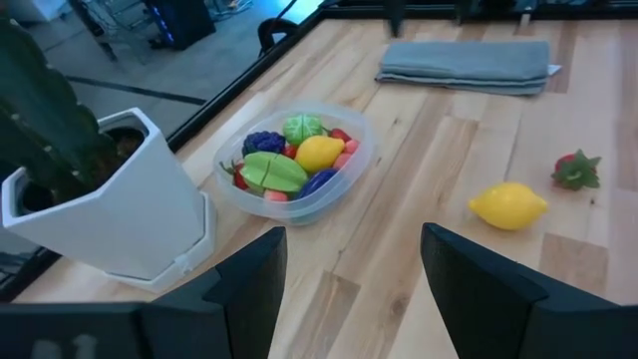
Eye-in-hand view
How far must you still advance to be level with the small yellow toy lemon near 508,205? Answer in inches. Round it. Looks like 7 in.
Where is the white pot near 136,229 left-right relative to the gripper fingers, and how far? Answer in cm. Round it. My estimate is 17 cm left.
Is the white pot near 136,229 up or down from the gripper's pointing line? Shift down.
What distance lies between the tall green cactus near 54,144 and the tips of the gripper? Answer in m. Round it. Something like 0.25 m.
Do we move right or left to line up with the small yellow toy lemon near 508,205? Confirmed: right.
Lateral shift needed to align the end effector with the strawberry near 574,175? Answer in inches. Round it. I'd say 9 in right.
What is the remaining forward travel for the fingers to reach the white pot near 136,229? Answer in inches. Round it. The white pot near 136,229: 6 in.
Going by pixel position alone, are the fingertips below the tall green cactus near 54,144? Yes.
